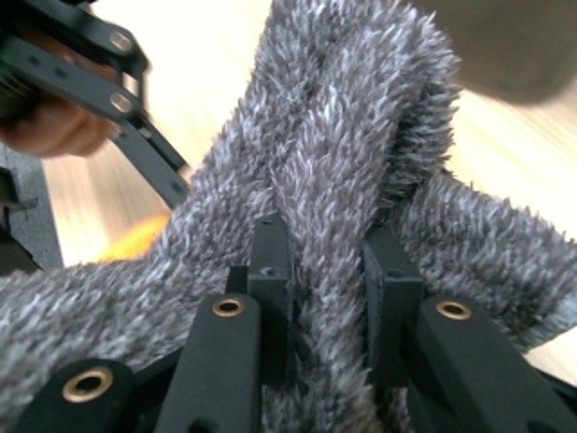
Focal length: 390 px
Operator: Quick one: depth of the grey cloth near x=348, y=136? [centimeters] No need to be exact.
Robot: Approximately 8 centimeters
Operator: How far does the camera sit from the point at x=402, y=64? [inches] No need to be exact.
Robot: Approximately 3 inches
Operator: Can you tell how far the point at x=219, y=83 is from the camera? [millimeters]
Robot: Approximately 334 millimeters
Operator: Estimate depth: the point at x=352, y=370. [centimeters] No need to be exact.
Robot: Approximately 8 centimeters
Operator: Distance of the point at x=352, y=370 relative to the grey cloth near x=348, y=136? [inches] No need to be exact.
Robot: Approximately 2 inches
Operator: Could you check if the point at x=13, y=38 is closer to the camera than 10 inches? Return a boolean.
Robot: True
